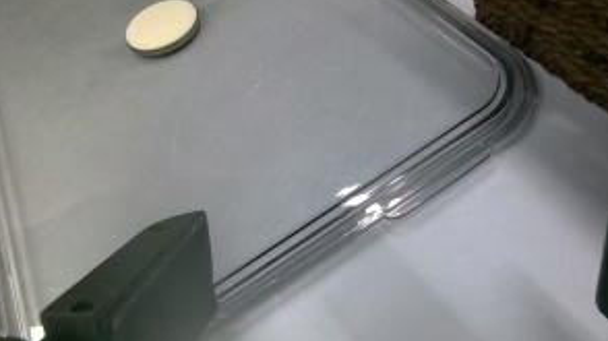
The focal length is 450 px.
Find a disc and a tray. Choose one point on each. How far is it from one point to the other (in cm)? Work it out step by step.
Disc: pixel (162, 25), depth ≈ 20.9 cm
Tray: pixel (424, 189), depth ≈ 14.4 cm
Gap in the image plane ≈ 13.8 cm
Depth gap = 20.9 - 14.4 = 6.5 cm
Straight-line distance = √(gap in the image plane² + depth gap²) = √(13.8² + 6.5²) = 15.3 cm
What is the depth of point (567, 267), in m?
0.126
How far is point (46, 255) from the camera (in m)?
0.160
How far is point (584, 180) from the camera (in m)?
0.139
